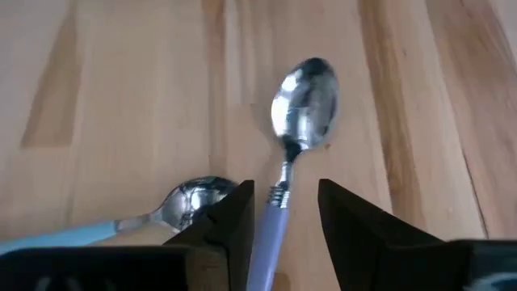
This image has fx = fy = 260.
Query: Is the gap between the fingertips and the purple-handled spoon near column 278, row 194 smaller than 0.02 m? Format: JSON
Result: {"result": false}
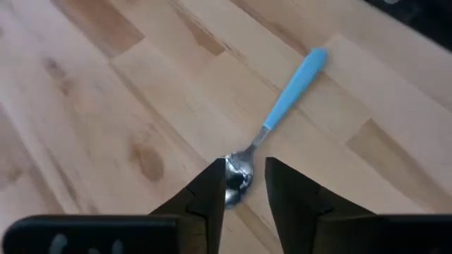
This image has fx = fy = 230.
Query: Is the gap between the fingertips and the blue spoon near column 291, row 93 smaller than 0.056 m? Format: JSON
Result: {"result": false}
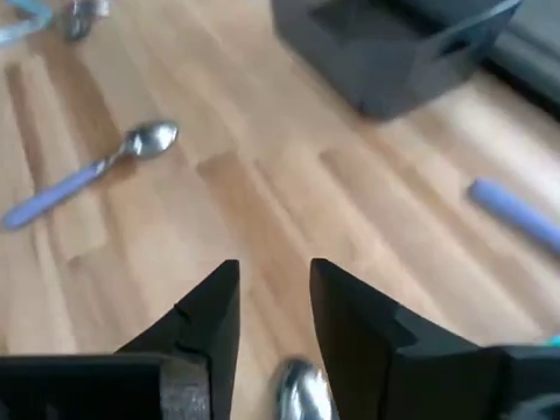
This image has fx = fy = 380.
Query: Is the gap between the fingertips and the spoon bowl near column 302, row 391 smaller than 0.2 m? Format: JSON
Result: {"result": true}
